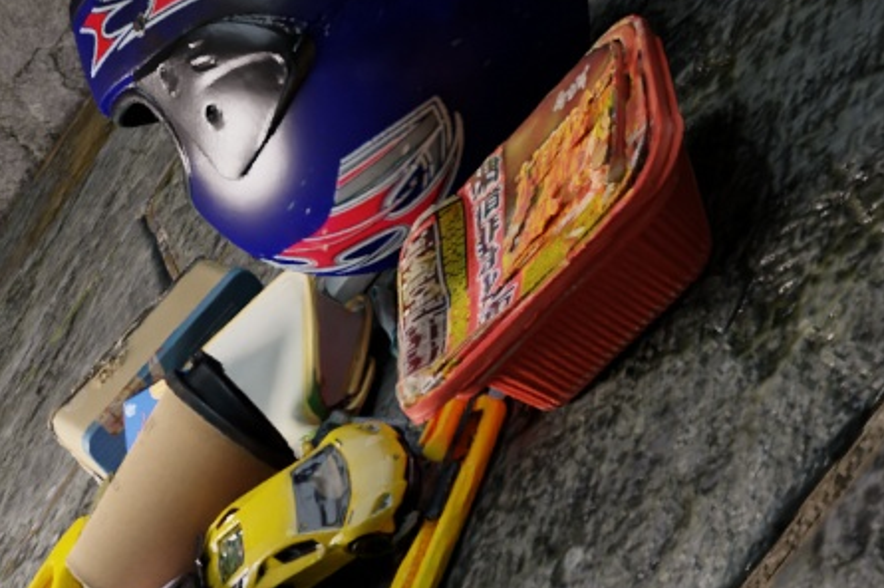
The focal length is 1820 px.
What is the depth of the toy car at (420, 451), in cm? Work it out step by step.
Endpoints: (318, 428), (462, 428)
True span ~ 7.7 cm
Apparent span = 462 - 318 = 144 px
Distance from the camera = focal length * true span / apparent span = 1820 * 7.7 / 144 = 97.3 cm
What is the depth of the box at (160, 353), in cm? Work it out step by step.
Endpoints: (239, 266), (80, 468)
True span ~ 17.6 cm
Apparent span = sqrt((239 - 80)**2 + (468 - 266)**2) = 257 px
Distance from the camera = focal length * true span / apparent span = 1820 * 17.6 / 257 = 124.6 cm
